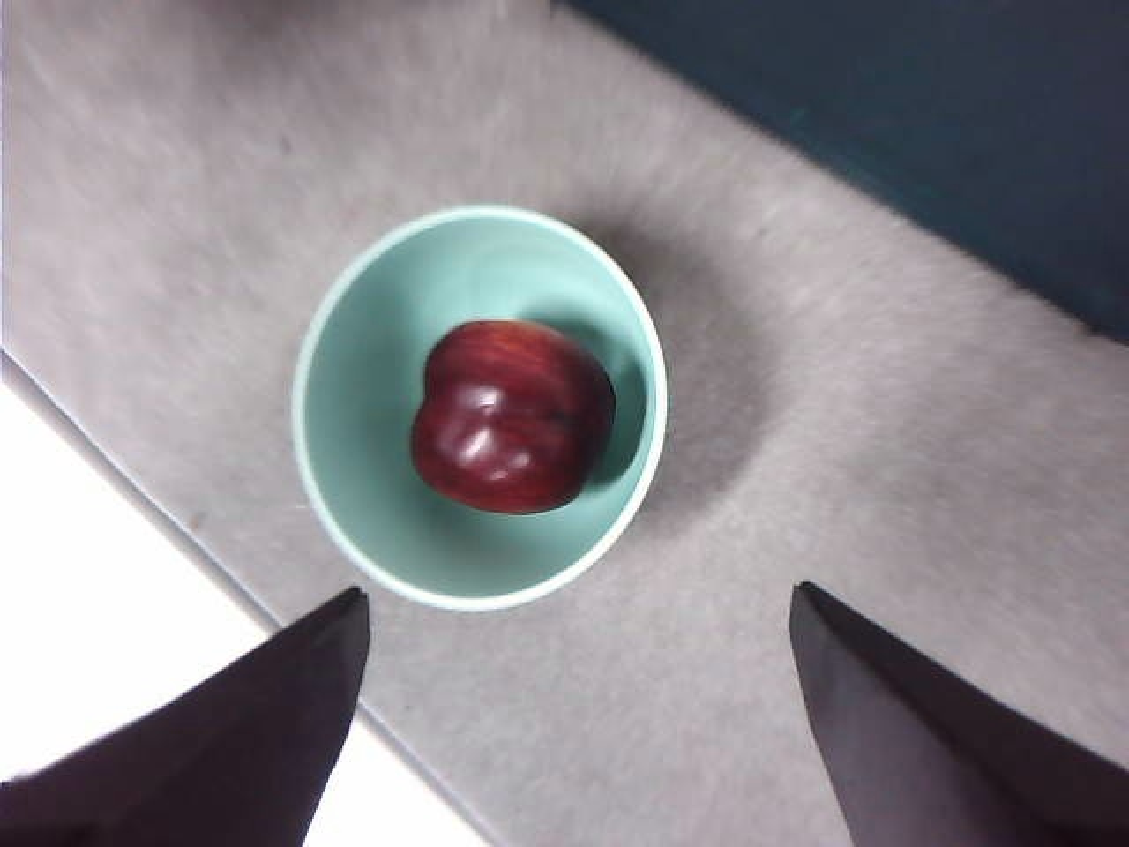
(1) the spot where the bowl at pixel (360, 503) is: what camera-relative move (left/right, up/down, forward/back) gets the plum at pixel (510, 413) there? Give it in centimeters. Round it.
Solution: 5 centimeters to the left, 3 centimeters down, 3 centimeters forward
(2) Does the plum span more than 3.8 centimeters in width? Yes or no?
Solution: yes
